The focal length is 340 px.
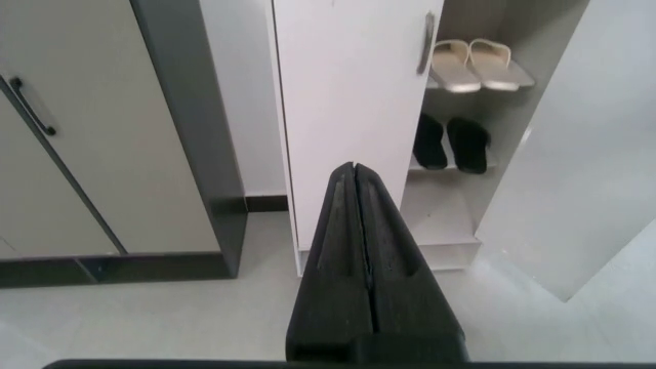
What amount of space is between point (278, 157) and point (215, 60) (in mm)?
300

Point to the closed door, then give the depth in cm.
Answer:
[353, 92], 54.0 cm

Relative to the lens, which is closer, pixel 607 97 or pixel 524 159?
pixel 607 97

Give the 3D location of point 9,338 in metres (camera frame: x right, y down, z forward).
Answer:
(-0.757, 0.360, 0.785)

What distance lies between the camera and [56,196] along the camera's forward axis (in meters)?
0.658

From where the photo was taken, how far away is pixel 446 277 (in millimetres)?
903

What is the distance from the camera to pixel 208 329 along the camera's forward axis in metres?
0.804

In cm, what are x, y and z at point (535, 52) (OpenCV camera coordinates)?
(37.9, -24.6, 59.8)

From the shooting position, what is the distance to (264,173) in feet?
3.234

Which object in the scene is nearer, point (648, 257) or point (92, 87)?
point (92, 87)

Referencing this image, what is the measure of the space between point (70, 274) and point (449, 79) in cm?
101.4

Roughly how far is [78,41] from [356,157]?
0.463m

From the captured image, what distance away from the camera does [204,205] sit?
70.2 centimetres

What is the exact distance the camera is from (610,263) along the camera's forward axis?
0.936 meters

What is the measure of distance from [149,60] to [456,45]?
0.551 m

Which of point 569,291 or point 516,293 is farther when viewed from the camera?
point 516,293

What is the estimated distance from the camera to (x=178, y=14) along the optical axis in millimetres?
569

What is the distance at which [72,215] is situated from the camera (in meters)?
0.695
